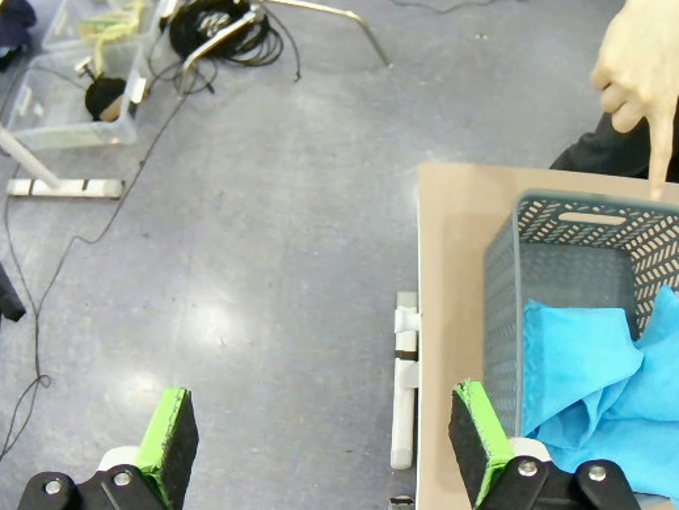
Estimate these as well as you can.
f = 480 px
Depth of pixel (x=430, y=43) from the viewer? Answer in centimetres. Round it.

That's 165 cm.

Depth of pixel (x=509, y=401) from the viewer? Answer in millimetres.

391 mm.

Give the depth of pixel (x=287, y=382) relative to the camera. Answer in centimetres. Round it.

Maybe 132 cm.

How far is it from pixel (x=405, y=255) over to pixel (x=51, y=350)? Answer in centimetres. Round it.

About 119 cm.

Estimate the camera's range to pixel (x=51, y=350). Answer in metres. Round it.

Around 1.35 m.

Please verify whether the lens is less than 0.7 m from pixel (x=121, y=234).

no

